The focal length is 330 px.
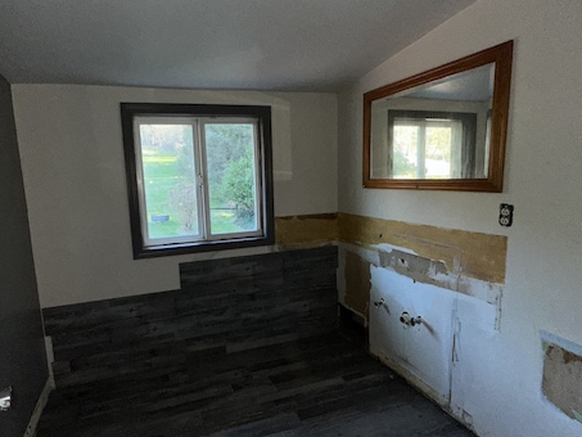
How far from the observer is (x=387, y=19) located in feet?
6.11

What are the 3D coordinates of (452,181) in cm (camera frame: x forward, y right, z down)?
(201, 89, -20)

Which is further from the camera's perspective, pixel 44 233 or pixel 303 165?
pixel 303 165

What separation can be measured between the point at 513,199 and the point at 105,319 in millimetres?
2677

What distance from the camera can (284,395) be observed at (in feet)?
7.43

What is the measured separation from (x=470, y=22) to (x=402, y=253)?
1.39 metres

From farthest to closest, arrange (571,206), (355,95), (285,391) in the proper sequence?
(355,95) → (285,391) → (571,206)

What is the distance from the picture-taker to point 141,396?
219 cm

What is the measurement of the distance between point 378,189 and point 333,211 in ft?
2.00

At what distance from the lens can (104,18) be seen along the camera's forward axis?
57.0 inches

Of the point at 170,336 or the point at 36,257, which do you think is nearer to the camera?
the point at 36,257

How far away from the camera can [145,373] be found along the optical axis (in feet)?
8.02

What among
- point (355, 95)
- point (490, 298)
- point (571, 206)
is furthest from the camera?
point (355, 95)

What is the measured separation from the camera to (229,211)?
278cm

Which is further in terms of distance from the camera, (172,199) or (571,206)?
(172,199)

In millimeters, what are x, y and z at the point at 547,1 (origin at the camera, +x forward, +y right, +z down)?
(1538, 1037, -891)

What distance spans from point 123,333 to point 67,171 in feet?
4.22

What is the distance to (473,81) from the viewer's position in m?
1.89

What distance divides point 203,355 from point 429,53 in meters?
2.68

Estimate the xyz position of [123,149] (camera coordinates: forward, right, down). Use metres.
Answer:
(2.31, -1.25, -0.51)

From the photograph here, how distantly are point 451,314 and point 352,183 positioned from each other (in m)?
1.26

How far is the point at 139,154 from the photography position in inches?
95.1

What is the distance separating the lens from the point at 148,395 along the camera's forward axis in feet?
7.23
